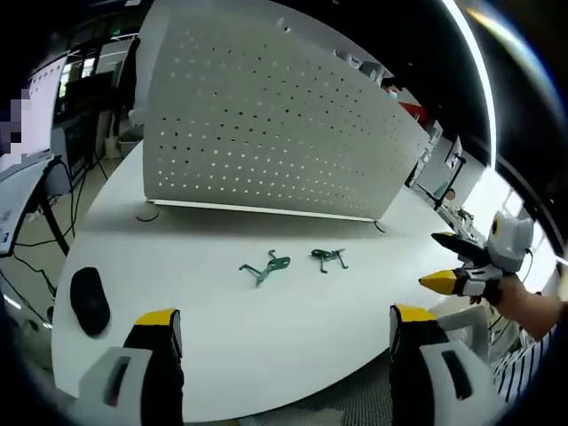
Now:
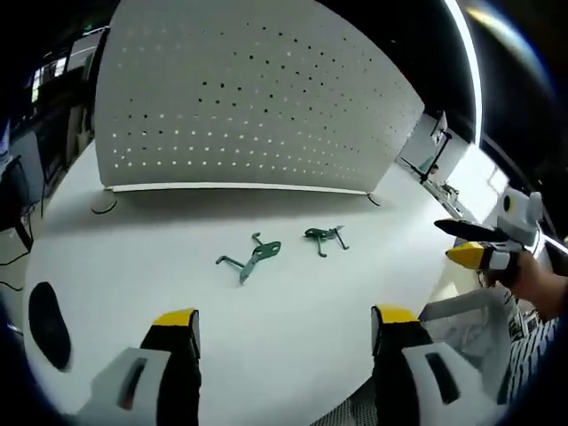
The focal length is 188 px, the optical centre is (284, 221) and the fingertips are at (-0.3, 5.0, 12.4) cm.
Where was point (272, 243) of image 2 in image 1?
[283, 258]
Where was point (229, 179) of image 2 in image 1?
[252, 203]
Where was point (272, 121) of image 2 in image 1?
[289, 158]
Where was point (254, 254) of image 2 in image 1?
[268, 265]
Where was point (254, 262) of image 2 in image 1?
[269, 271]
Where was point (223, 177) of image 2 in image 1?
[248, 201]
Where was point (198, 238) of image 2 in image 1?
[225, 249]
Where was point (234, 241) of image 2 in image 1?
[251, 255]
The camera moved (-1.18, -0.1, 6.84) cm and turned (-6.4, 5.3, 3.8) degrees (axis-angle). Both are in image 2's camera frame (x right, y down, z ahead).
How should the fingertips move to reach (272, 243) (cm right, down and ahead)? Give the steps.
Same point in image 1: (283, 258)
Lens distortion: small
Without the rotation = (283, 258) rotated by (6.4, -5.3, -3.8) degrees = (267, 237)
Disparity in y = 237 - 243 = -6 px, too small to triangulate
Estimated depth ≈ 24.7 cm
Right of the camera = (x - centre x) × depth / focal length = (272 - 284) × 24.7 / 188 = -1.6 cm
Down from the camera = (y - centre y) × depth / focal length = (243 - 221) × 24.7 / 188 = 2.9 cm
From the fingertips = (right, down, depth) - fingertips = (-1.6, 2.9, 24.7) - (-0.3, 5.0, 12.4) = (-1.3, -2.1, 12.3) cm
Between the fingers? no
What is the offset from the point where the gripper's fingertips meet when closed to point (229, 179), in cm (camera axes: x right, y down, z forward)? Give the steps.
Same point in image 1: (252, 203)
Lens distortion: small
Without the rotation = (252, 203) rotated by (6.4, -5.3, -3.8) degrees = (231, 184)
Disparity in y = 184 - 179 = 5 px, too small to triangulate
Estimated depth ≈ 32.3 cm
Right of the camera ≈ -10.0 cm
Down from the camera ≈ -7.6 cm
From the fingertips = (right, down, depth) - fingertips = (-10.0, -7.6, 32.3) - (-0.3, 5.0, 12.4) = (-9.7, -12.6, 19.9) cm
Between the fingers? no
